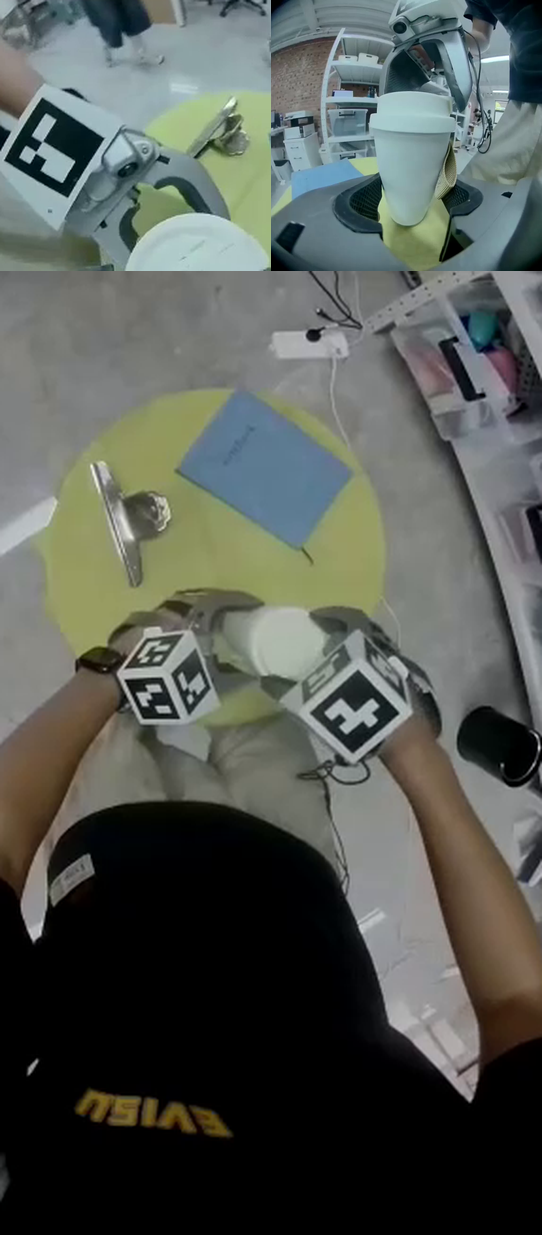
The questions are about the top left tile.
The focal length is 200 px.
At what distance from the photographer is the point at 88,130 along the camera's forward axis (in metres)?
0.140

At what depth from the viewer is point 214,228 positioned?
85 millimetres

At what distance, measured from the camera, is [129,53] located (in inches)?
78.95

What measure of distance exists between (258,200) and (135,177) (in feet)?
0.691

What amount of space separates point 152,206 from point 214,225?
237 mm

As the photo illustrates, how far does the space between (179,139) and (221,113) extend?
95mm

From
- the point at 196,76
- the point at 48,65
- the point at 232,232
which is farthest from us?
the point at 48,65

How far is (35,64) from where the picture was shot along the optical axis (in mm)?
2939

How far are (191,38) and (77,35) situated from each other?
71.34 inches

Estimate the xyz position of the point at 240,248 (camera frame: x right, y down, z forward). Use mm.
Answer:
(51, 56, 77)

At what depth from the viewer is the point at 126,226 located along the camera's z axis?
0.174 metres

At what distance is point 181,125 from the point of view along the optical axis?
15.28 inches

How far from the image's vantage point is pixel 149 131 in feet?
1.334

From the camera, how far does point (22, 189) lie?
13.4 cm

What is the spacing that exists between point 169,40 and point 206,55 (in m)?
0.477

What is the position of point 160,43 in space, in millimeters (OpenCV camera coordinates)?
(210, -915, 1914)

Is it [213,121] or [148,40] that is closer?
[213,121]

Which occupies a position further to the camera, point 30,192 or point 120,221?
point 120,221

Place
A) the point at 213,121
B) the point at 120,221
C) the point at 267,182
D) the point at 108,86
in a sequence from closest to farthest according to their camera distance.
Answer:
the point at 120,221
the point at 267,182
the point at 213,121
the point at 108,86

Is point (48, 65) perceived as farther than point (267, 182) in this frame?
Yes

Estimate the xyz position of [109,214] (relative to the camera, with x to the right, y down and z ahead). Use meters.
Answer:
(-0.025, 0.067, 0.164)

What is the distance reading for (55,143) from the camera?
138mm

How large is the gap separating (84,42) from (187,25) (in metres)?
1.338
